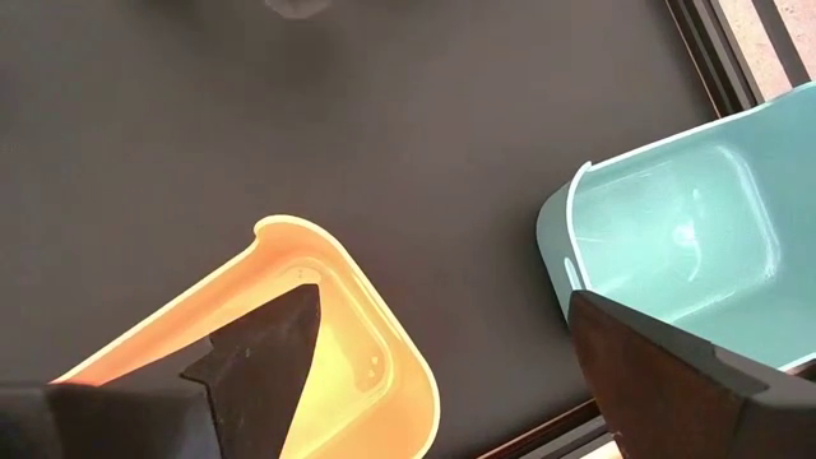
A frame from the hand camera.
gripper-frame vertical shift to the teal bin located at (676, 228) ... 5.1 centimetres down
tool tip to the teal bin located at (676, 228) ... 27.8 centimetres
